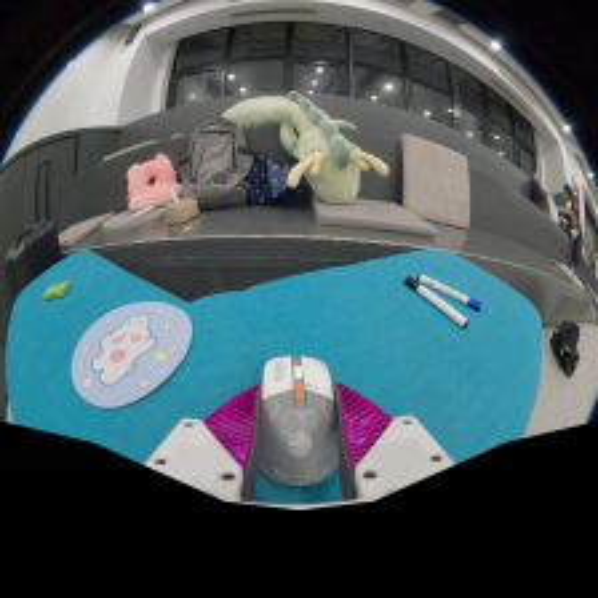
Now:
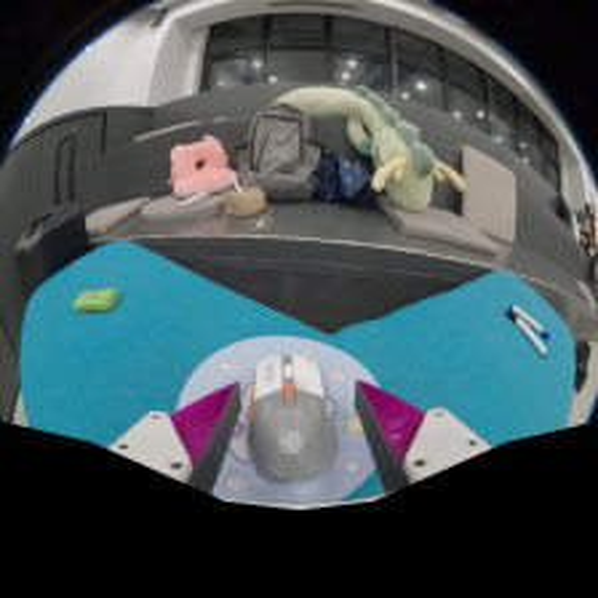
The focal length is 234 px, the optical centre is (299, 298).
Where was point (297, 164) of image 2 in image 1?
[230, 172]
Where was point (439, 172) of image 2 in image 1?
[362, 161]
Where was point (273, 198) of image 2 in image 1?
[209, 206]
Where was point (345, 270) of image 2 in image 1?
[254, 262]
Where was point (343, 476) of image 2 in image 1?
[137, 390]
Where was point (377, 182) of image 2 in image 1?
[292, 180]
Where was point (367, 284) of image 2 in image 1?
[276, 273]
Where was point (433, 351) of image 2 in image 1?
[272, 312]
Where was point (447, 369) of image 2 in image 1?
[277, 327]
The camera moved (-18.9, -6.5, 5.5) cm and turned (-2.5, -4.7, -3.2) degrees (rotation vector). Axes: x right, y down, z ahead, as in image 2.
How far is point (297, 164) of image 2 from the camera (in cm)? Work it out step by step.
Same point in image 1: (230, 172)
Lens distortion: too large to triangulate
Depth by eye: about 81.8 cm
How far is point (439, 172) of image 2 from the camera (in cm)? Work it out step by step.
Same point in image 1: (362, 161)
Lens distortion: too large to triangulate
Depth by eye: about 63.8 cm
